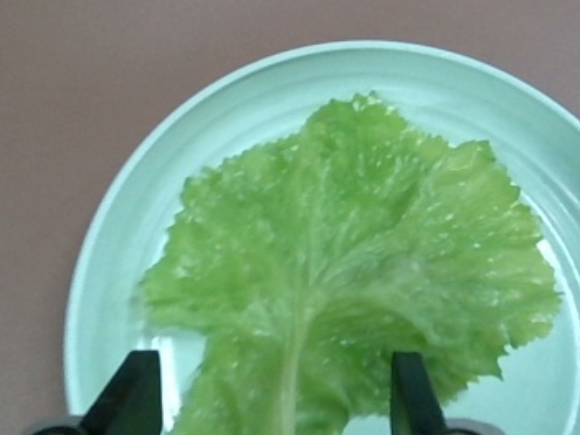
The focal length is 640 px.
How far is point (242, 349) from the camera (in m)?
0.20
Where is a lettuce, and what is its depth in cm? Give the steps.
Position in the image: (351, 240)
Edges: (173, 427), (490, 148)
Apparent size = √((490 − 173)² + (427 − 148)²) = 422 px
Physical size ≈ 13.5 cm
Distance from the camera = focal length × physical size ÷ apparent size = 640 × 13.5 ÷ 422 = 20.5 cm
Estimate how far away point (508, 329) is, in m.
0.19
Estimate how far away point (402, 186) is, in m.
0.22
